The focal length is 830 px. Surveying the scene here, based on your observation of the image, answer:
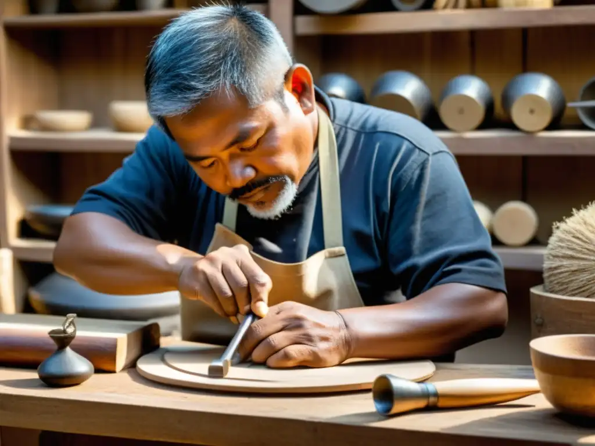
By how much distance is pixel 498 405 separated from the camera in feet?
4.54

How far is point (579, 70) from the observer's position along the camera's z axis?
11.1 ft

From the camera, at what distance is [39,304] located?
3086 mm

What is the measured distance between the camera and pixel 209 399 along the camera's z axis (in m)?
1.42

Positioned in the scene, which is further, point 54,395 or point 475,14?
point 475,14

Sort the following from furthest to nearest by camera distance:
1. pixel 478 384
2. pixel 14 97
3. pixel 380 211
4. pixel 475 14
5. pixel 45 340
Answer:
pixel 14 97, pixel 475 14, pixel 380 211, pixel 45 340, pixel 478 384

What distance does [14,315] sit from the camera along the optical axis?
185 centimetres

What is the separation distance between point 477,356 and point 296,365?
2165 millimetres

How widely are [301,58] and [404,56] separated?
473 mm

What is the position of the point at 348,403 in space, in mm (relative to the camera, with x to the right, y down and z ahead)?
(87, 304, 1393)

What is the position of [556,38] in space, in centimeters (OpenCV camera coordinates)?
(107, -76, 340)

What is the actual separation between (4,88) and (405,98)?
181 centimetres

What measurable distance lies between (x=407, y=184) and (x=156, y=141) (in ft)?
2.22

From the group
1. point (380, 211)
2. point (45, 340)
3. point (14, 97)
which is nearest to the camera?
point (45, 340)

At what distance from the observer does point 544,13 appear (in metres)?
3.04

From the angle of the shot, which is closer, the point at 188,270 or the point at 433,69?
the point at 188,270

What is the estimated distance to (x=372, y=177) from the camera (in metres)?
1.96

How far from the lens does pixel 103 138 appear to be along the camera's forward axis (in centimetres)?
360

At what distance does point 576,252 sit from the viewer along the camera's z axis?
1.84 m

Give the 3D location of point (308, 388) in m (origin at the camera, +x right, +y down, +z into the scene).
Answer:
(0.02, 0.29, 1.43)

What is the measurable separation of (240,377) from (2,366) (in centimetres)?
52

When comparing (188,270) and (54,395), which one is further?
(188,270)

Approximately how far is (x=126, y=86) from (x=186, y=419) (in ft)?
9.53
